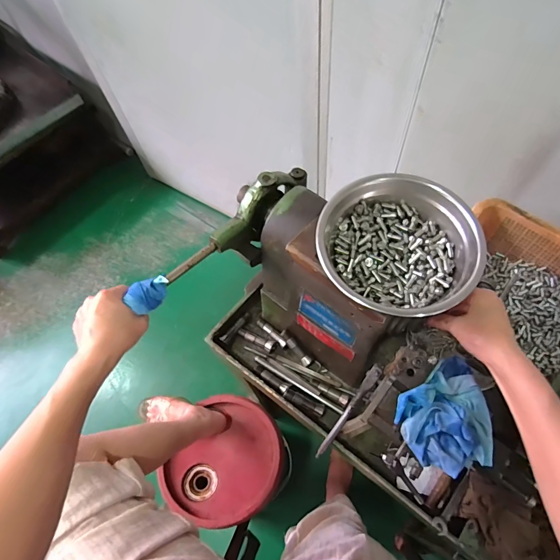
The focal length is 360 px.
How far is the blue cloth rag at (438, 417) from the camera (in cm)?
41.1
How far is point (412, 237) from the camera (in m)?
0.37
